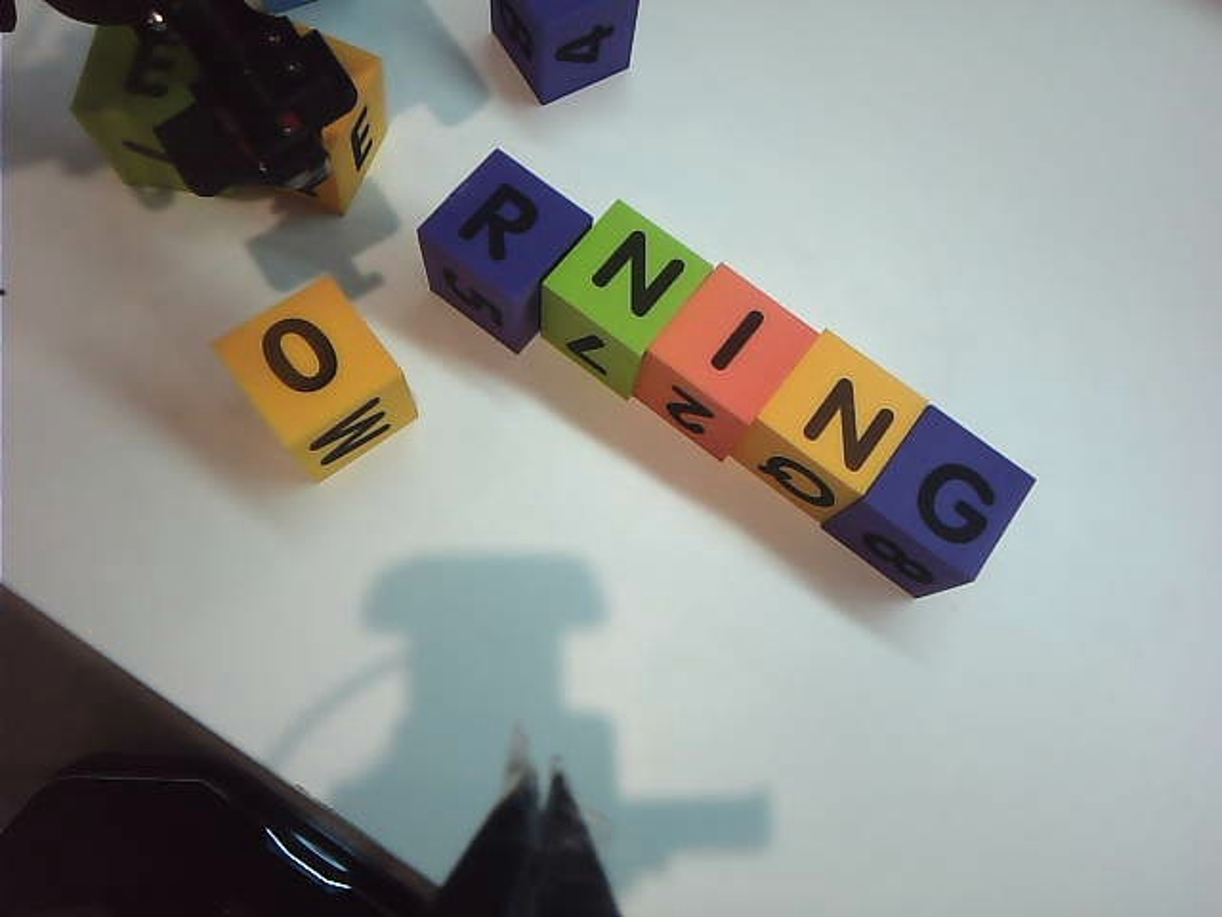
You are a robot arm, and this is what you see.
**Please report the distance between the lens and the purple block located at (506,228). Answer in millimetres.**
337 millimetres.

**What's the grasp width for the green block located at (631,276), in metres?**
0.048 metres.

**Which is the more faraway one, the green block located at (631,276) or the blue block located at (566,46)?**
The blue block.

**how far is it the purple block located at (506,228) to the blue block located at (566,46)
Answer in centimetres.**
10.9 centimetres.

